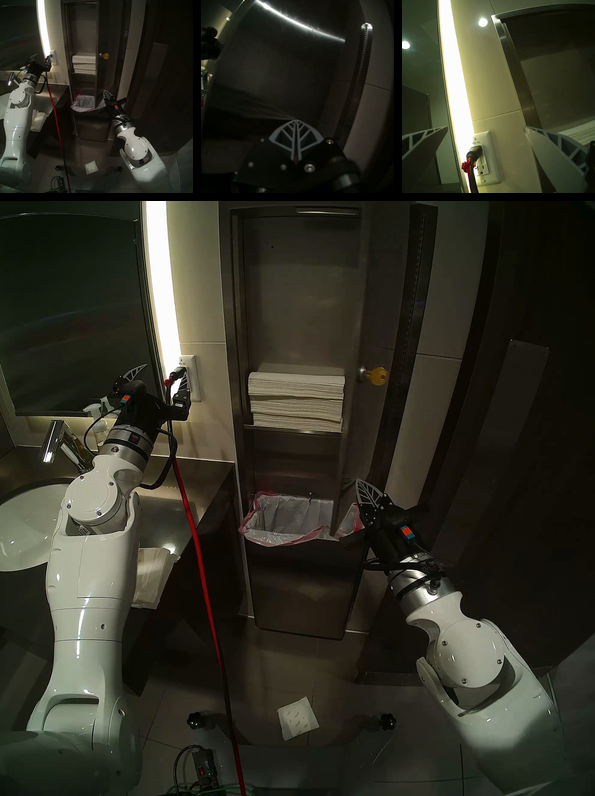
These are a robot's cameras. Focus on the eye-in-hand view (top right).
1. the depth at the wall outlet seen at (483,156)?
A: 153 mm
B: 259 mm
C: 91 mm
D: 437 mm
B
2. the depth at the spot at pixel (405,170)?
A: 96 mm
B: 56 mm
B
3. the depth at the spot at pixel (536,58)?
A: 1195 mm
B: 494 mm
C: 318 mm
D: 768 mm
C
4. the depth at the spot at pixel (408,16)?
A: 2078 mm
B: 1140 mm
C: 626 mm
B
